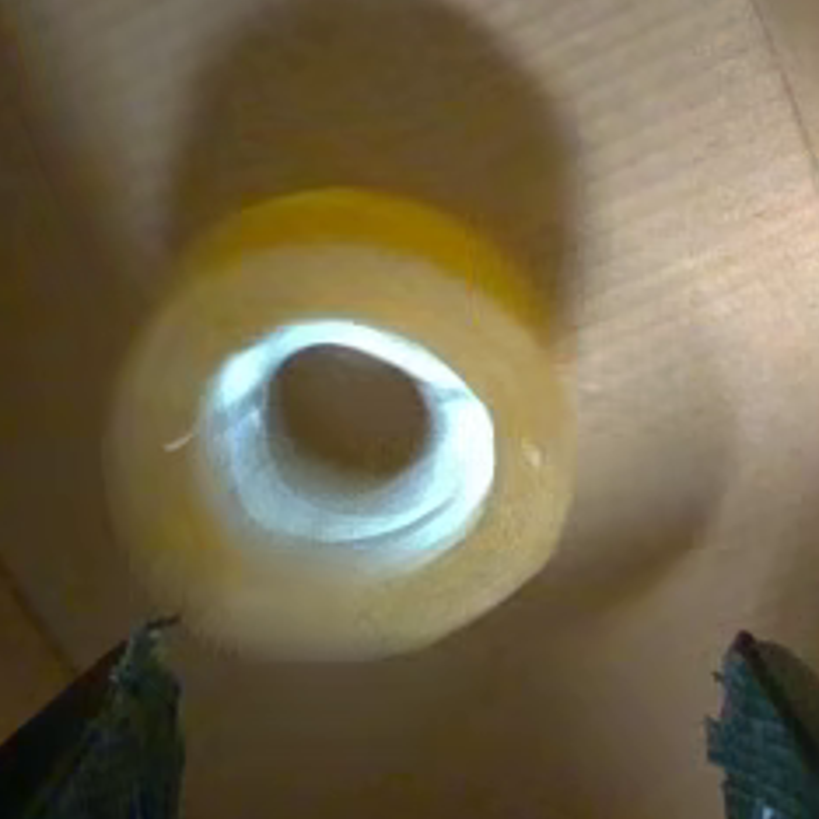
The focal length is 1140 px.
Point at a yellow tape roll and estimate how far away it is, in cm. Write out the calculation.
Pixel: (330, 544)
Edges: (341, 190), (341, 656)
Apparent size = 656 − 190 = 466 px
Real size ≈ 6.4 cm
Depth = focal length × real size ÷ apparent size = 1140 × 6.4 ÷ 466 = 15.7 cm
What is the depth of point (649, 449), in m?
0.163
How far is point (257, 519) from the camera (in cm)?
15.3
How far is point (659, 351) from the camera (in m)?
0.158
